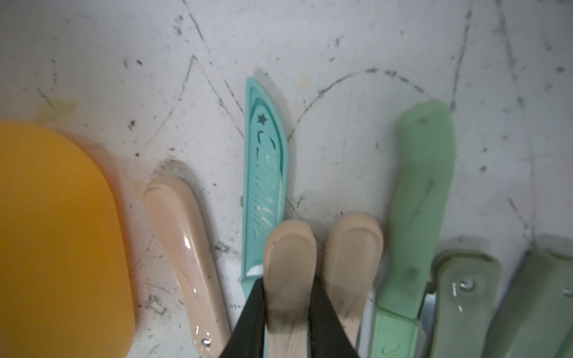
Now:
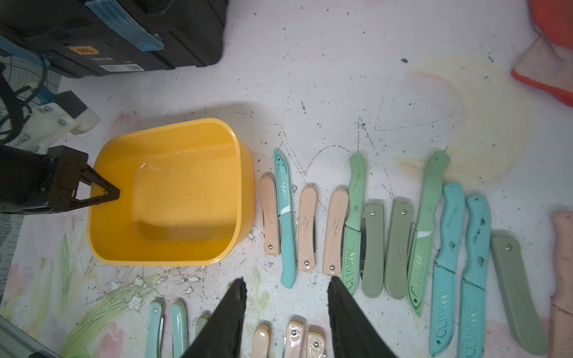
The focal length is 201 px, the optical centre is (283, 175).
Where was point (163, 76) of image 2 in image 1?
out of view
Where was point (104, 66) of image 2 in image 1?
out of view
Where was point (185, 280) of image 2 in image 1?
out of view
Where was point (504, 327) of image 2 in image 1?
out of view
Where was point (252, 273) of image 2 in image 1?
out of view
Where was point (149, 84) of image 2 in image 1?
out of view
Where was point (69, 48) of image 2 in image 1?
out of view
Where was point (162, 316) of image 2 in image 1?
out of view
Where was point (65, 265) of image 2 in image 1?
out of view
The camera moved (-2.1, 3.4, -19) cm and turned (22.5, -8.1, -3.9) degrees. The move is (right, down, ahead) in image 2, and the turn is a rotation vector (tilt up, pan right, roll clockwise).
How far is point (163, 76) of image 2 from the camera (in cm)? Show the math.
In image 1: out of view, so can't triangulate
Depth by eye ~ 37.4 cm
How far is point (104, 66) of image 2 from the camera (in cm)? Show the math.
In image 1: out of view, so can't triangulate
Depth by eye ~ 37.1 cm
